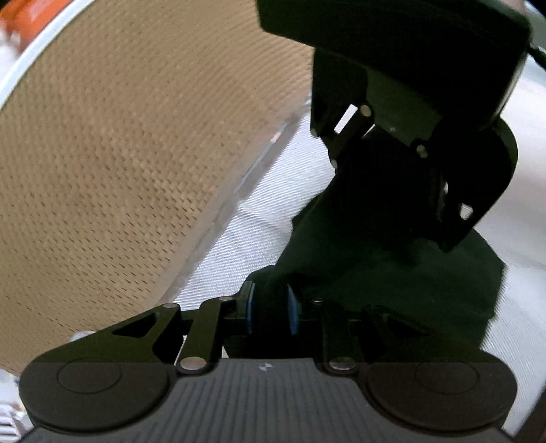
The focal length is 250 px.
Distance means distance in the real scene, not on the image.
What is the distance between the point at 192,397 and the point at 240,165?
0.37 m

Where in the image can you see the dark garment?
(392,269)

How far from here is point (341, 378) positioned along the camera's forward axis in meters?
0.05

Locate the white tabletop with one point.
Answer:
(246, 234)

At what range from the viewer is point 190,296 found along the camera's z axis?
32.3cm

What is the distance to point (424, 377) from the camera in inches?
1.81

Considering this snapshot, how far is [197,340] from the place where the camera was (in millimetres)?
69

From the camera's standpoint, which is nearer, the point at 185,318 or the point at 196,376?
the point at 196,376

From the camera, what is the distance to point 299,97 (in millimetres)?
398

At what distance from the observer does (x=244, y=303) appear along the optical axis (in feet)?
0.35

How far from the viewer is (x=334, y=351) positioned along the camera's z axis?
6.3cm

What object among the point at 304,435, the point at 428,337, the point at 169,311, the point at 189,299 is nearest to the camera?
the point at 304,435

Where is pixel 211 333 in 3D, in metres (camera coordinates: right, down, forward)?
(-0.018, 0.034, 0.074)

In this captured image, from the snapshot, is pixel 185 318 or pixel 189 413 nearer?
pixel 189 413

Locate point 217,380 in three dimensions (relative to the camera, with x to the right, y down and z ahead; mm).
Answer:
(-12, 36, 49)

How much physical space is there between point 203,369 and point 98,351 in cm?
3.3

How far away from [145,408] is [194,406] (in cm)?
1.2

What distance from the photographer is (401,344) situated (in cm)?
6.1

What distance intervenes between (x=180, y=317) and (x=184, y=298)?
0.26m
